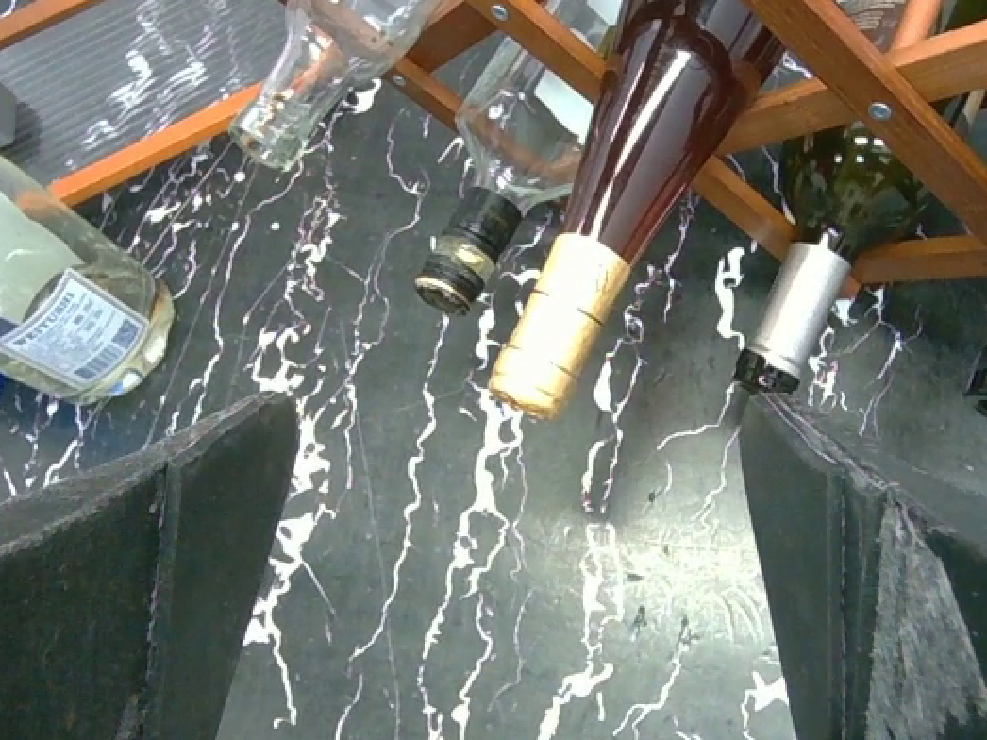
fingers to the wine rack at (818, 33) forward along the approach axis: 15.7 cm
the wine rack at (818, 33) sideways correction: Right: 9.3 cm
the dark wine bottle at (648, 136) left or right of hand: Right
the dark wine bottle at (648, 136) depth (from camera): 29.7 cm
